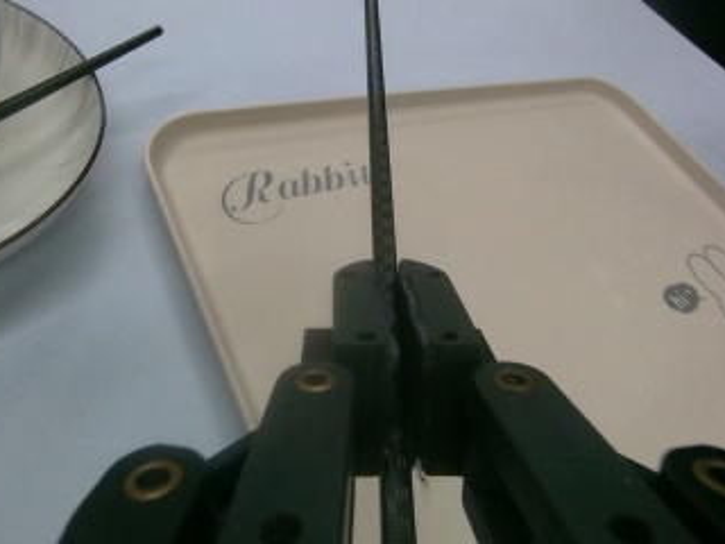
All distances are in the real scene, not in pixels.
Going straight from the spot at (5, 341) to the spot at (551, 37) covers 470mm.
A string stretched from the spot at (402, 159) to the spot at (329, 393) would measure 235mm.
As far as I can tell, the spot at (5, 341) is 168mm from the camera.
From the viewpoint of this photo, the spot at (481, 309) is 244mm away.
